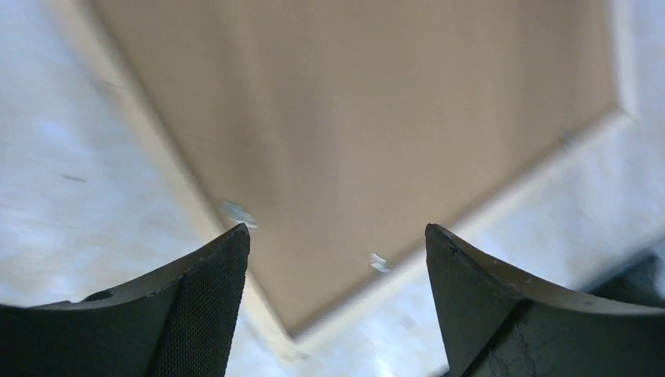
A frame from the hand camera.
<question>How far should I advance the hand so its fingertips are level with the board seen at (x=353, y=118) in mm? Reply in plain English.</question>
<answer>It's 123 millimetres.</answer>
<question>I'd like the distance from the camera to the frame strip seen at (x=154, y=133). (in mm) Reply in plain English.</question>
<answer>Somewhere near 203 millimetres.</answer>
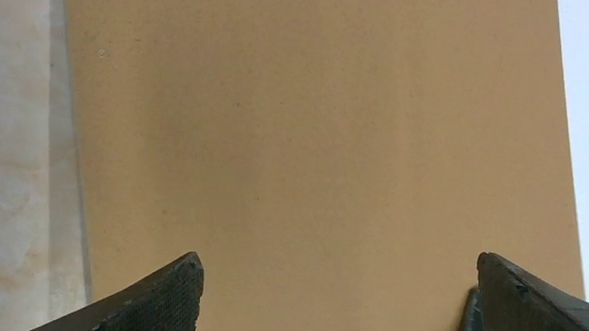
<question>How far should I advance the hand so its fingertips are level with the board seen at (x=306, y=160) in mm? Reply in plain English.</question>
<answer>It's 137 millimetres.</answer>
